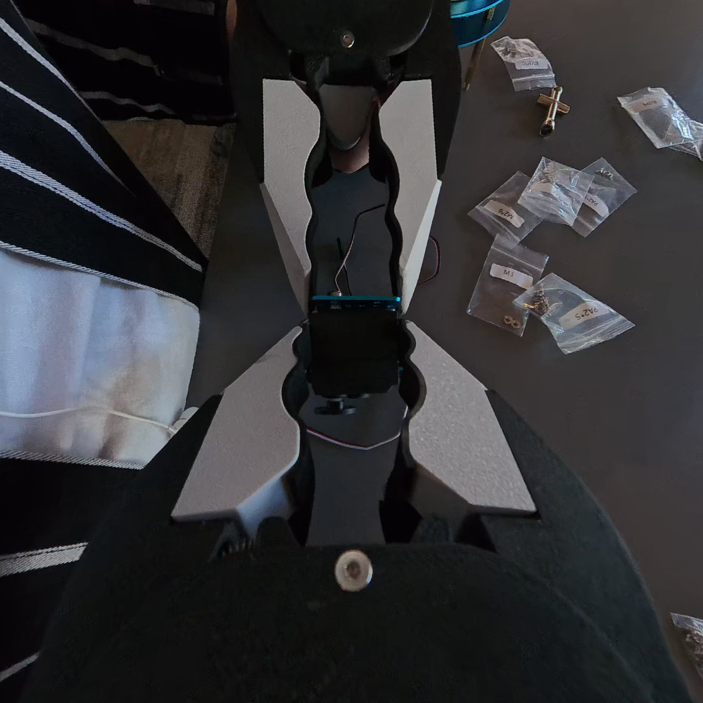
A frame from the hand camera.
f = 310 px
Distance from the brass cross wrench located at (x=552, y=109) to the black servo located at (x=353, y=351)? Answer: About 10.6 inches.
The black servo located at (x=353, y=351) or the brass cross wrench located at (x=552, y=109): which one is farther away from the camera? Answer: The farther one is the brass cross wrench.
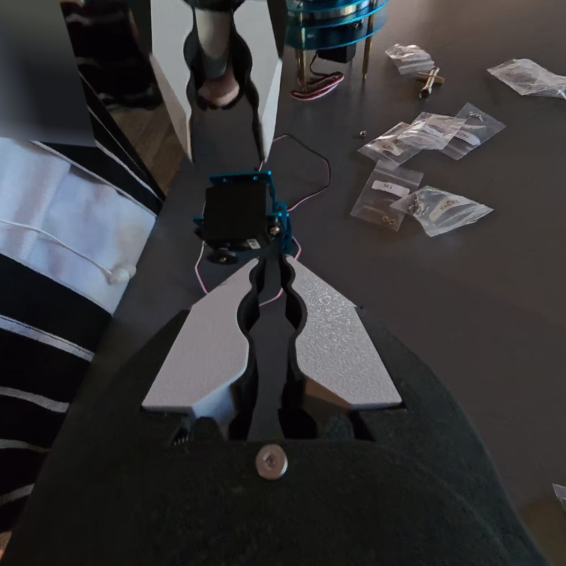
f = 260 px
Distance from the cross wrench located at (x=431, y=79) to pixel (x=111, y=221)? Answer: About 13.4 inches.
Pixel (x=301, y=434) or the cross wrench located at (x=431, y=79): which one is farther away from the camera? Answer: The farther one is the cross wrench located at (x=431, y=79).
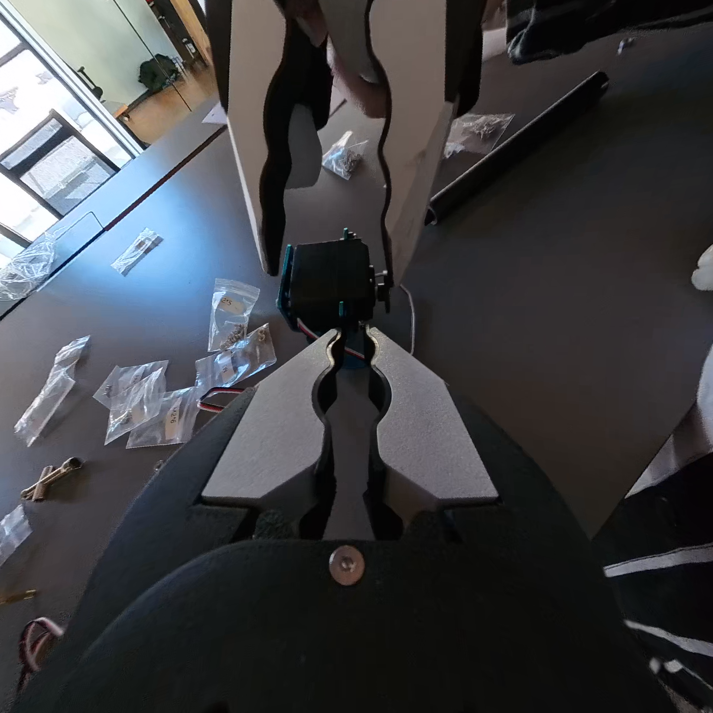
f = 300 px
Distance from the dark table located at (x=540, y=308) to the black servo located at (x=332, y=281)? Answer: About 4.5 inches.
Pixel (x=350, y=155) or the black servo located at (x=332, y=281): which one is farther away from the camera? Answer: The farther one is pixel (x=350, y=155).
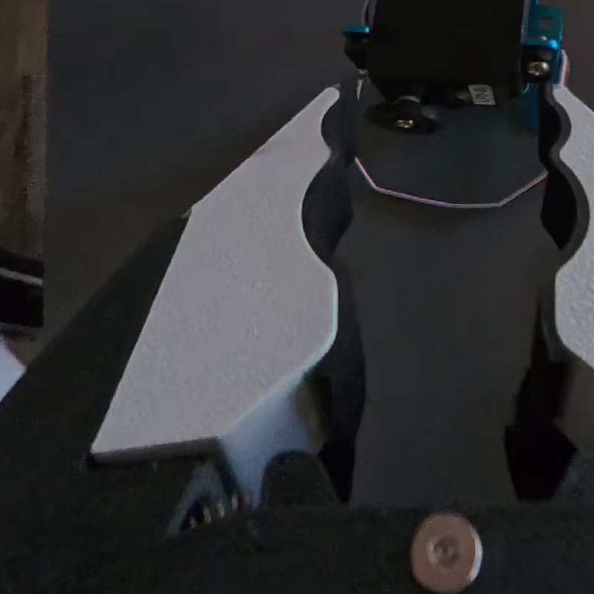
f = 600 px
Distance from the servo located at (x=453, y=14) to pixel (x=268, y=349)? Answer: About 4.0 inches.
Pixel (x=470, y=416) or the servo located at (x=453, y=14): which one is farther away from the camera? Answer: The farther one is pixel (x=470, y=416).
